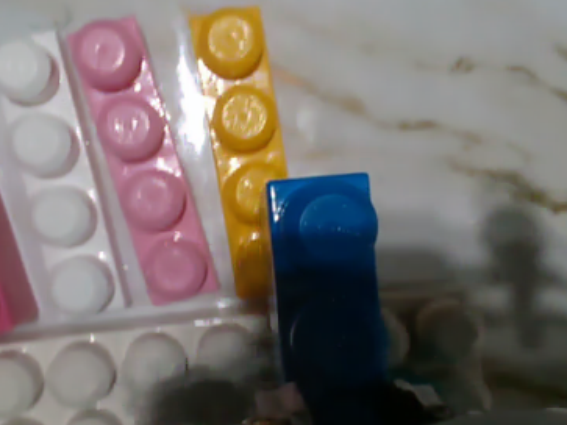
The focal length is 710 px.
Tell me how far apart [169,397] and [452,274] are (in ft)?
0.472

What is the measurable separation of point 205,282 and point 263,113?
0.253 ft

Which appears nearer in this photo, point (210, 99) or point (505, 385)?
point (210, 99)

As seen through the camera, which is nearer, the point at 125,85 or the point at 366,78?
the point at 125,85

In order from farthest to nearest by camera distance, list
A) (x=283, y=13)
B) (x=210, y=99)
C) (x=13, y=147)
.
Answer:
(x=283, y=13) > (x=210, y=99) > (x=13, y=147)

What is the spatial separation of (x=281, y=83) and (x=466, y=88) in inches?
3.33

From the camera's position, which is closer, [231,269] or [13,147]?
[13,147]

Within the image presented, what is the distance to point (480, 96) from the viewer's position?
0.338 meters

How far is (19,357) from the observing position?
29.2 centimetres

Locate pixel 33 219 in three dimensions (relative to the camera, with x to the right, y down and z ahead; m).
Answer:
(-0.103, 0.003, 0.285)

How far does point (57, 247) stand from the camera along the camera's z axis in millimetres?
300

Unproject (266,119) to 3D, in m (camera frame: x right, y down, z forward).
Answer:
(-0.007, -0.038, 0.294)

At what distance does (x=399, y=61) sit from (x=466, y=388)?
14.8cm

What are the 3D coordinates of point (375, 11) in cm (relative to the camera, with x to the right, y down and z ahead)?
(4.1, -9.1, 33.2)

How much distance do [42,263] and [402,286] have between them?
169 mm

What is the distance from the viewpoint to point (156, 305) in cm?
30.9

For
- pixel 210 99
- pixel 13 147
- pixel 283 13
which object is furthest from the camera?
pixel 283 13

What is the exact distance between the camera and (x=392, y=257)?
1.107 ft

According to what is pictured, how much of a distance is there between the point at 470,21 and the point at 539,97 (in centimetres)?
4.7

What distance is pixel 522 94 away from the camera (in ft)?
1.116

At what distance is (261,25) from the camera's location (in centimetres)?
29.7

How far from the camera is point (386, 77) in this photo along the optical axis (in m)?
0.333

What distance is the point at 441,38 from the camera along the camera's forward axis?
1.099 feet
